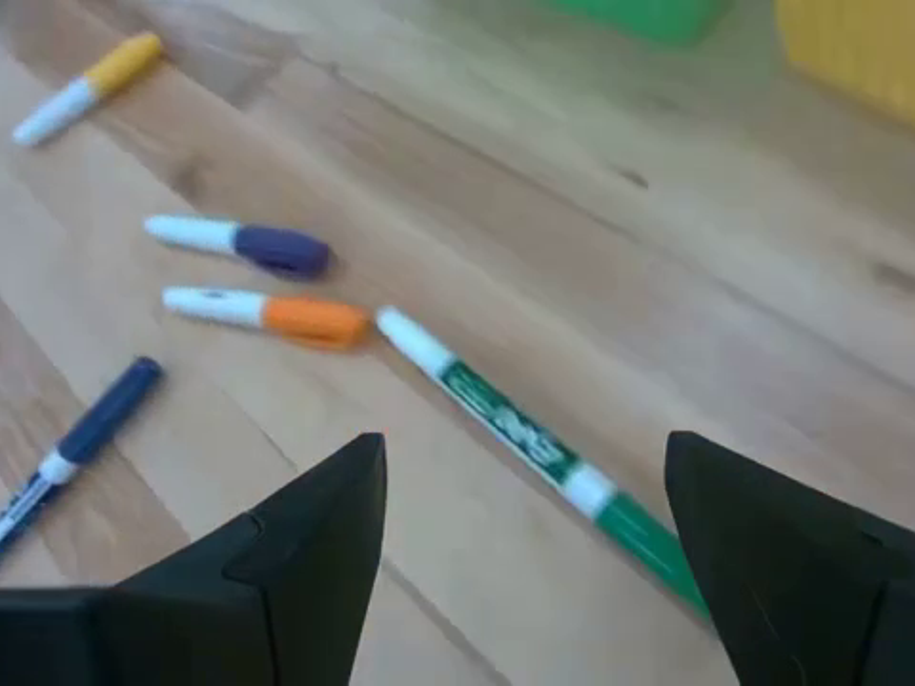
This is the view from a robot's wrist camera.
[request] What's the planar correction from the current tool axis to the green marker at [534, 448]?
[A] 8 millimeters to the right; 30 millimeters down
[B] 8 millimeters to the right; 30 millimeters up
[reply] A
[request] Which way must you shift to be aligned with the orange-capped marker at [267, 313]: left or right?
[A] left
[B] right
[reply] A
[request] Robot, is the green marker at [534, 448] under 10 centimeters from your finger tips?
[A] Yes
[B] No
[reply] A
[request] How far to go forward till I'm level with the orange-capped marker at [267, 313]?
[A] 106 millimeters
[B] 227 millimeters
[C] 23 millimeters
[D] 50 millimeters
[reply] A
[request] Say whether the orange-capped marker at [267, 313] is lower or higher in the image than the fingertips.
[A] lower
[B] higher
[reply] B
